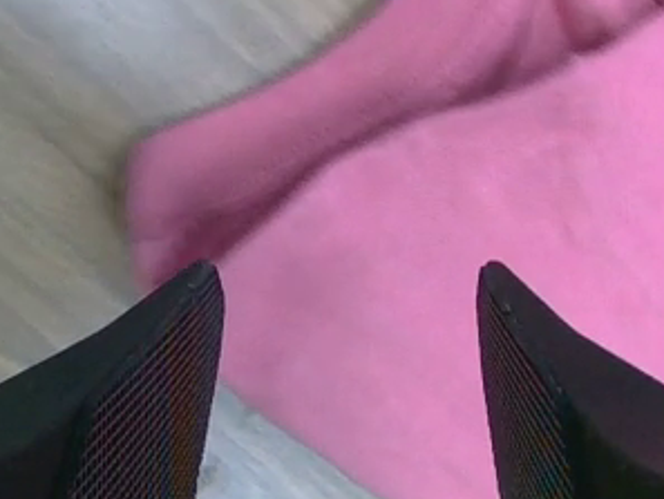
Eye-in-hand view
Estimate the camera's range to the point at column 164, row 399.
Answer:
Its depth is about 111 mm.
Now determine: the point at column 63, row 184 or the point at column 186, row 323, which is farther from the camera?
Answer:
The point at column 63, row 184 is farther.
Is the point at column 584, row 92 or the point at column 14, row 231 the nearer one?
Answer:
The point at column 14, row 231, it seems.
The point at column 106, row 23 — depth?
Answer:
Roughly 205 mm.
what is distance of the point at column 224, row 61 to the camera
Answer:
About 216 mm.
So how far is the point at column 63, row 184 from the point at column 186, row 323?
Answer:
102 mm
